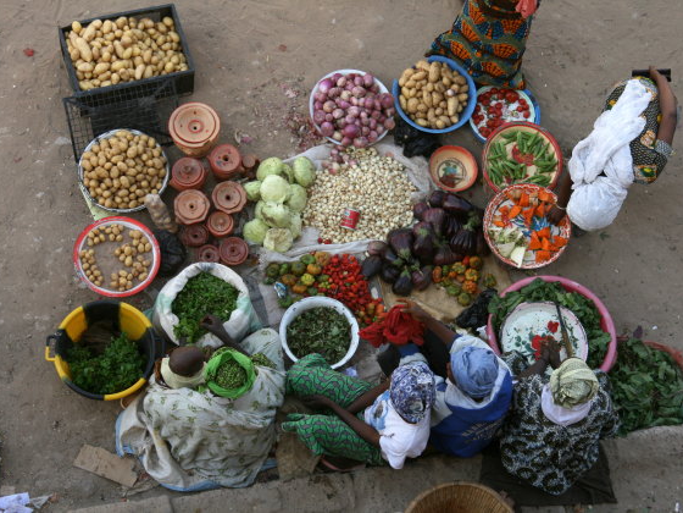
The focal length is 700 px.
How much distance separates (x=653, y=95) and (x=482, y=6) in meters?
1.40

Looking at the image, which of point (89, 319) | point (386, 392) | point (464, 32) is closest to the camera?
point (386, 392)

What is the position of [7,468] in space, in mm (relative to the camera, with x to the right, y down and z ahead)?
(-2080, 1320, 4400)

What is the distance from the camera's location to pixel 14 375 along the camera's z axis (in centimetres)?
466

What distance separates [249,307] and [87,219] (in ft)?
4.99

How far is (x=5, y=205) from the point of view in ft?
16.8

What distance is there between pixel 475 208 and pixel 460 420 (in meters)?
2.07

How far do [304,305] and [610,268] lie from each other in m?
2.33

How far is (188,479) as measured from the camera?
4.26 metres

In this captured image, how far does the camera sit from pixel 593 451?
151 inches

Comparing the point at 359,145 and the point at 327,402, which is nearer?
the point at 327,402

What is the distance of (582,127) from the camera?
5680 millimetres

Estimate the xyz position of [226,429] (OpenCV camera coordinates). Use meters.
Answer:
(-0.64, 0.96, 3.89)

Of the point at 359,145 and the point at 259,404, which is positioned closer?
the point at 259,404

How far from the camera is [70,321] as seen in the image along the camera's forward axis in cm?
445

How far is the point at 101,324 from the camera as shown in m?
4.67

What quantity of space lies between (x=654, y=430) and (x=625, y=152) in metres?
1.76

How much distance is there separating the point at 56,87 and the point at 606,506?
493cm

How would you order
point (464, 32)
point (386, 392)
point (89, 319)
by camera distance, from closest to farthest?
point (386, 392), point (89, 319), point (464, 32)

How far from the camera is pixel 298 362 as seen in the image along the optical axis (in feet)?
14.6

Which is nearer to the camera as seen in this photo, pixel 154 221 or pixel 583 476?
pixel 583 476

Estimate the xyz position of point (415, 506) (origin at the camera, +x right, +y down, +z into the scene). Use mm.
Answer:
(385, 1300, 3624)

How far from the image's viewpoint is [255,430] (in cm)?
401
